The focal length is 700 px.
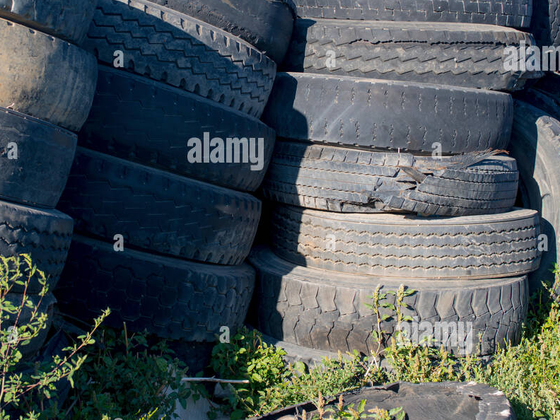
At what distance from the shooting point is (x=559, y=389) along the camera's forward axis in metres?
3.55

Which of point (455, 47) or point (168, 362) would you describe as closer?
point (168, 362)

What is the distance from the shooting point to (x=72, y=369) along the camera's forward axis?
2.46 m

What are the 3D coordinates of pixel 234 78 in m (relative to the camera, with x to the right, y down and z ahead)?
(-0.24, -0.69, 3.66)

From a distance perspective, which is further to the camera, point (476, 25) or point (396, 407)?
point (476, 25)

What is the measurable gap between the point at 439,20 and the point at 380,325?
71.4 inches

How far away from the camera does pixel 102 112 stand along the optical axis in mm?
3373

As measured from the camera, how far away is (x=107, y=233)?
338 centimetres

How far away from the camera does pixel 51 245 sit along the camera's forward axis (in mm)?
2784

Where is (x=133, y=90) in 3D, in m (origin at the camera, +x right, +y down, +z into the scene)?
(-0.72, -0.59, 3.40)

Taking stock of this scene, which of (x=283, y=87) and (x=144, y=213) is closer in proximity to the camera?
(x=144, y=213)

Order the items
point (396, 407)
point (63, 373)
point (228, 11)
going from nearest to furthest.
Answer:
1. point (63, 373)
2. point (396, 407)
3. point (228, 11)

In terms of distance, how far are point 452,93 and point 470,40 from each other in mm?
339

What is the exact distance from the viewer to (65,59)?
275 cm

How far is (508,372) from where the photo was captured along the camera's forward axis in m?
3.71

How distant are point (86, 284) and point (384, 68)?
6.76 ft

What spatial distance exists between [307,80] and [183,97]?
0.89 metres

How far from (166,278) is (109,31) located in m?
1.24

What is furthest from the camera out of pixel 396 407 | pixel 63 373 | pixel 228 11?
pixel 228 11

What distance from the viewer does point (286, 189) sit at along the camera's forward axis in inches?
162

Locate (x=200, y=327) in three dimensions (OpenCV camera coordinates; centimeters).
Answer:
(-41, 59, 359)

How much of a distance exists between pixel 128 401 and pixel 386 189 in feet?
5.81

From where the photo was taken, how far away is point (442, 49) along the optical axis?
409 cm
